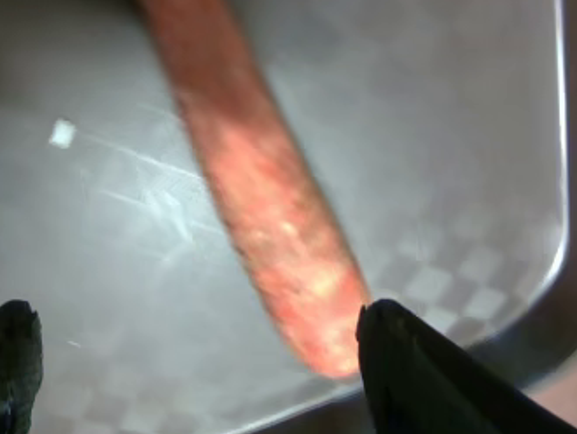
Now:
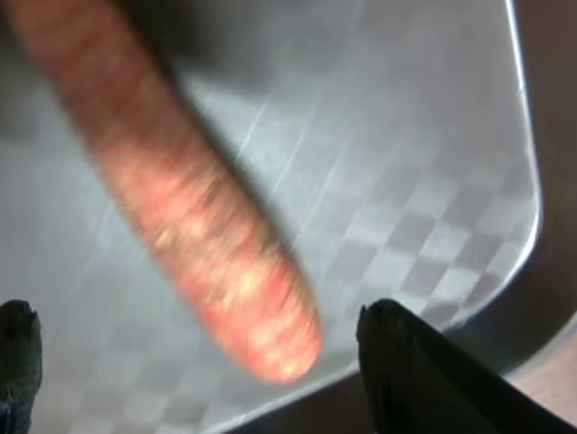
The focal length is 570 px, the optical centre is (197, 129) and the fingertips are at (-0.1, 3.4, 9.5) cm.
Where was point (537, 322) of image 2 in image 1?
[556, 343]
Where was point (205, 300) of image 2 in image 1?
[285, 295]
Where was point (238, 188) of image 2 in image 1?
[320, 197]
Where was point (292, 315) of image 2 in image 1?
[356, 316]
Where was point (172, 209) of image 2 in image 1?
[270, 210]
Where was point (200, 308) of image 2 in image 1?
[278, 303]
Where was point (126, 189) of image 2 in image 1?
[227, 188]
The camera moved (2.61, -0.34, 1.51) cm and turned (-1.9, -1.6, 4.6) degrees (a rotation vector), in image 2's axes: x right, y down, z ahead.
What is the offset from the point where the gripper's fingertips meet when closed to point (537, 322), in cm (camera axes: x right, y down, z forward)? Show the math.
In image 1: (556, 343)
Lens distortion: small
Without the rotation = (556, 343) rotated by (1.9, 1.6, -4.6) degrees = (590, 295)
Shift in x = 590 - 537 = 53 px
Pixels from centre = 590 - 197 = 393 px
Depth = (focal length · move right - pixels from centre · move ahead) / shift = (570 · 2.61 - 393 · 1.51) / 53 = (1487.7 - 593.43) / 53 = 894.27 / 53 = 16.9 cm
Right of the camera = (x - centre x) · depth / focal length = (537 - 197) · 16.9 / 570 = 10.1 cm
Down from the camera = (y - centre y) · depth / focal length = (322 - 129) · 16.9 / 570 = 5.7 cm
Offset = (right, down, depth) - fingertips = (10.1, 5.7, 16.9) - (-0.1, 3.4, 9.5) = (10.2, 2.3, 7.4) cm
If I closed now, would that point be between the fingertips? no
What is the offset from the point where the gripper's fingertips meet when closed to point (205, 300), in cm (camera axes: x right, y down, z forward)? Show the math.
In image 1: (285, 295)
Lens distortion: small
Without the rotation = (285, 295) rotated by (1.9, 1.6, -4.6) degrees = (313, 267)
Shift in x = 313 - 205 = 108 px
Pixels from centre = 313 - 197 = 116 px
Depth = (focal length · move right - pixels from centre · move ahead) / shift = (570 · 2.61 - 116 · 1.51) / 108 = (1487.7 - 175.16) / 108 = 1312.54 / 108 = 12.2 cm
Right of the camera = (x - centre x) · depth / focal length = (205 - 197) · 12.2 / 570 = 0.2 cm
Down from the camera = (y - centre y) · depth / focal length = (300 - 129) · 12.2 / 570 = 3.7 cm
Offset = (right, down, depth) - fingertips = (0.2, 3.7, 12.2) - (-0.1, 3.4, 9.5) = (0.3, 0.3, 2.7) cm
If I closed now, would that point be between the fingertips? no
